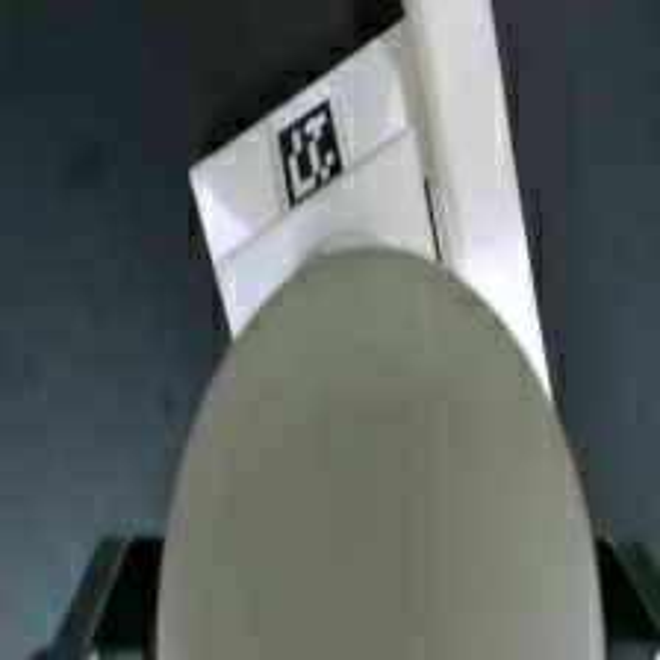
[request] Tell me how far into the scene the bulb at <360, 443> sits, measured from the camera. (Unit: m) Tell me briefly.
[reply] 0.066m, roughly.
[request] Can you measure the spot at pixel <464, 496> to the bulb at <360, 443> in m? Tell me briefly.
[reply] They're about 0.015m apart.
[request] how far away is the spot at pixel <275, 195> from the camera in this shot
(Unit: m) Tell me briefly.
[reply] I'd estimate 0.164m.
[request] depth from camera for the spot at pixel <254, 269>
(Unit: m) Tell me briefly.
[reply] Around 0.125m.
[request] How far back from the lens is the spot at pixel <587, 363> in m? Tell me briefly.
[reply] Maybe 0.199m.
[request] What depth would a depth sensor at the camera report for the spot at pixel <119, 225> in m? Tell me briefly.
[reply] Estimated at 0.181m.
